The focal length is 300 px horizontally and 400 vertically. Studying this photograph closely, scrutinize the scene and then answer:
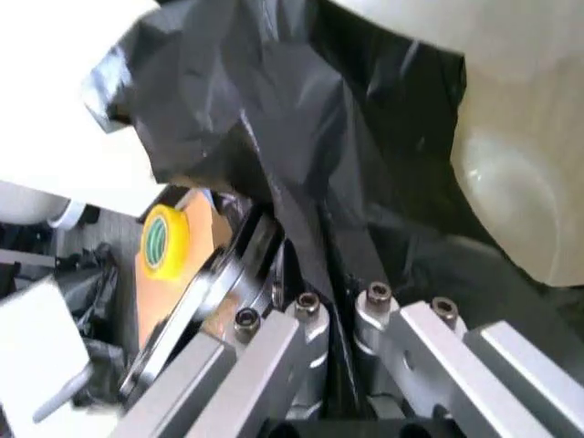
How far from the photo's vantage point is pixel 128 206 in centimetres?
74.6

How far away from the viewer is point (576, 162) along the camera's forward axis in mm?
325

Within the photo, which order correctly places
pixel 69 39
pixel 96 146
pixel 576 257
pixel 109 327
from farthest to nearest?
pixel 109 327
pixel 96 146
pixel 69 39
pixel 576 257

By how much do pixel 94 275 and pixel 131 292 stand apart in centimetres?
10.2

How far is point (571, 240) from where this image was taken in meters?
0.319

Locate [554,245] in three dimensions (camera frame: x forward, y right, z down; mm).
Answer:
(328, 299, 20)

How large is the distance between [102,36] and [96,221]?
0.804 metres

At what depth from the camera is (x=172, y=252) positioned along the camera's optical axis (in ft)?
1.993

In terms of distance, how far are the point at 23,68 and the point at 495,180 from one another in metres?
0.687

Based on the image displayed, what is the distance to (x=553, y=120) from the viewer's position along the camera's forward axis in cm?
33.9

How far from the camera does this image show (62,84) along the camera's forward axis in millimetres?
476

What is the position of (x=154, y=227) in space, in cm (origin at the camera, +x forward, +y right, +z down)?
(66.1, -30.3, 1.0)

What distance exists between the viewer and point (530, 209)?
0.347 metres

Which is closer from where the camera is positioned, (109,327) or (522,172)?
(522,172)

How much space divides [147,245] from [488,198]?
64.5cm

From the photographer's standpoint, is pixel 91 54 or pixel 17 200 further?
pixel 17 200

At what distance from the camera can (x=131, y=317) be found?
78.3cm

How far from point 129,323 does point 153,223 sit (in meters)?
0.265

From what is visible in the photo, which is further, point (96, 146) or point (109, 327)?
point (109, 327)

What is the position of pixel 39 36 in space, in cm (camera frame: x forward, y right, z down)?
(41.7, -35.8, -20.0)

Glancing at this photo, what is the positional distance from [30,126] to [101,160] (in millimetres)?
120

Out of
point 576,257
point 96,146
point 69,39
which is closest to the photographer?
point 576,257

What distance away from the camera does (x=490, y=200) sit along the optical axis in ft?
1.223
